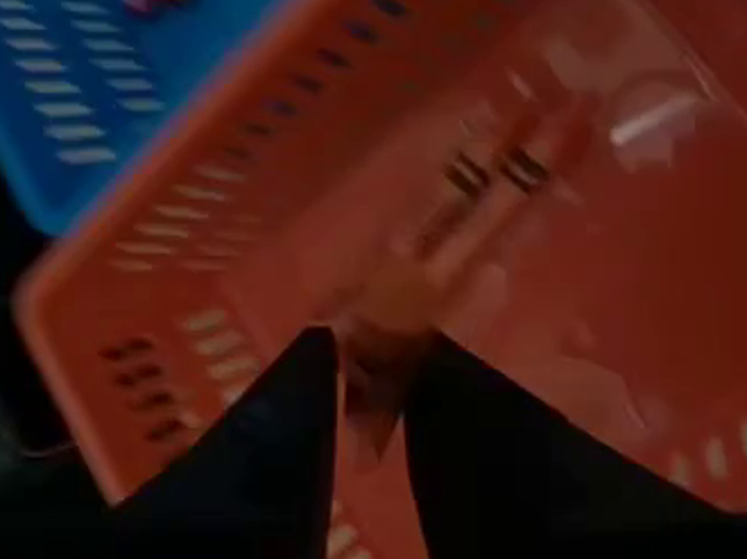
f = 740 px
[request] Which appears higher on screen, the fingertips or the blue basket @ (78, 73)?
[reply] the blue basket @ (78, 73)
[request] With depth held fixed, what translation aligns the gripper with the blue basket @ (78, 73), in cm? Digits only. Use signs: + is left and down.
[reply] (+7, -3)
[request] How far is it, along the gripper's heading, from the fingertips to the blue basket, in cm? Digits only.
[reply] 9
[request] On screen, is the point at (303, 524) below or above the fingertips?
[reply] below
